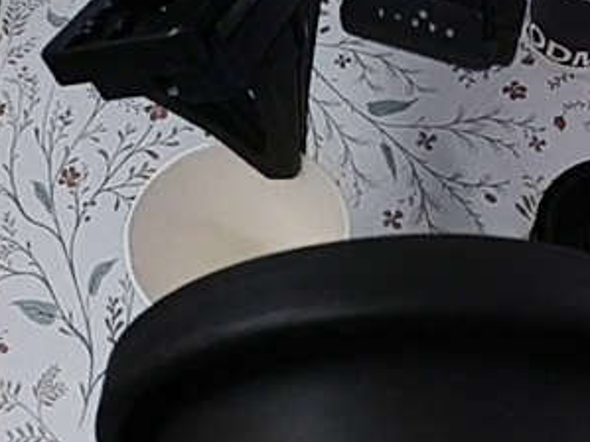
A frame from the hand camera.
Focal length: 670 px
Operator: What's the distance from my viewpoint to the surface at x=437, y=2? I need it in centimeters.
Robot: 17.2 centimeters
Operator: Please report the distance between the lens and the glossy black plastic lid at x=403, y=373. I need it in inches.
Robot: 2.5 inches
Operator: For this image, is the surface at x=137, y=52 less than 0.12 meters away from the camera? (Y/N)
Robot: N
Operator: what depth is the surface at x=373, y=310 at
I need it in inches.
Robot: 2.4 inches
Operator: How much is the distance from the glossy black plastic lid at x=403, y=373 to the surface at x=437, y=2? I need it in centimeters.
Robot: 13.5 centimeters
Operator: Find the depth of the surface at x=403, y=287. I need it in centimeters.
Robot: 6.3 centimeters
